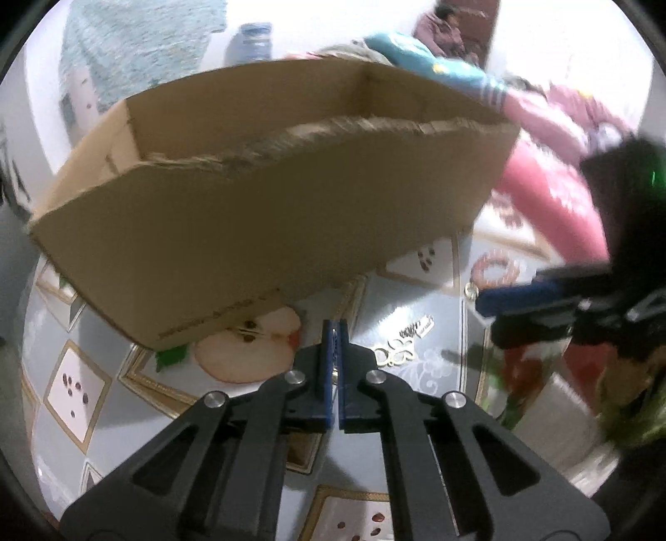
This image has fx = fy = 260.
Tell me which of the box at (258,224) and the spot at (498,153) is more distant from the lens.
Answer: The spot at (498,153).
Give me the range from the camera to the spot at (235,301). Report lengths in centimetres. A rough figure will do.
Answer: 13 cm.
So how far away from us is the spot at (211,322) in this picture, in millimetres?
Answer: 131 mm.
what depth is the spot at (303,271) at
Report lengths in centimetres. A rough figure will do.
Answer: 14 cm.
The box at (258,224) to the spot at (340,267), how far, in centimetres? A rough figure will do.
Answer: 7 cm.
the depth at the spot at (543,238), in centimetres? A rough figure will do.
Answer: 24 cm.
